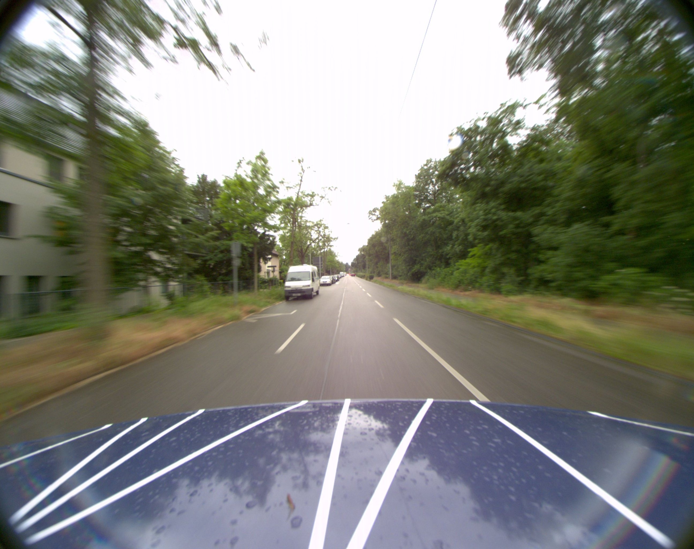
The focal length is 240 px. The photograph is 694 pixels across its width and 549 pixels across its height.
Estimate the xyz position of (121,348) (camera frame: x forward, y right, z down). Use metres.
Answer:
(5.21, -4.84, 1.51)

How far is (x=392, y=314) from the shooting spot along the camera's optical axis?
10.3 metres

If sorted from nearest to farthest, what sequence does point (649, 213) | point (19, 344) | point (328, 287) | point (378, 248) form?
point (19, 344)
point (649, 213)
point (328, 287)
point (378, 248)

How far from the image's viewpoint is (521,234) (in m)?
17.3

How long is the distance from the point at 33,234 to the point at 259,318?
395 inches

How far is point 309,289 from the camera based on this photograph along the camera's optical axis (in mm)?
16793

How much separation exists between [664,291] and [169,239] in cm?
2107

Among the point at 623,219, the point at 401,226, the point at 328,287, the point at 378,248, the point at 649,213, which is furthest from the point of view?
the point at 378,248

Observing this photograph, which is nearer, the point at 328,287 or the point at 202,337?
the point at 202,337

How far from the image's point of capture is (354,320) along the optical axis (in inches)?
357

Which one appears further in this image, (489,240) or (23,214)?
(489,240)

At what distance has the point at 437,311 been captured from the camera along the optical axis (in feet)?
36.2

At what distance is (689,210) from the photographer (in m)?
8.63

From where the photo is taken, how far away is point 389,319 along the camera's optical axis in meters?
9.05

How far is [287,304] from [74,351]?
1067cm

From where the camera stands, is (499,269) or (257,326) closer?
(257,326)

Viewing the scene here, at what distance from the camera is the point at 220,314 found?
9433 mm

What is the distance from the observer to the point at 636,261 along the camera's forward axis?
11.2m

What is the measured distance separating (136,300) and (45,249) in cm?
510

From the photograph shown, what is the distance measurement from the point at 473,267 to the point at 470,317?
1473cm

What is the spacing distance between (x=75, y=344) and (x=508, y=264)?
21642mm

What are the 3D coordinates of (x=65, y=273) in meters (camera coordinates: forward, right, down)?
(11.47, -13.29, -0.17)

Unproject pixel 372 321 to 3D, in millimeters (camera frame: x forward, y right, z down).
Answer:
(8744, 847, 1576)
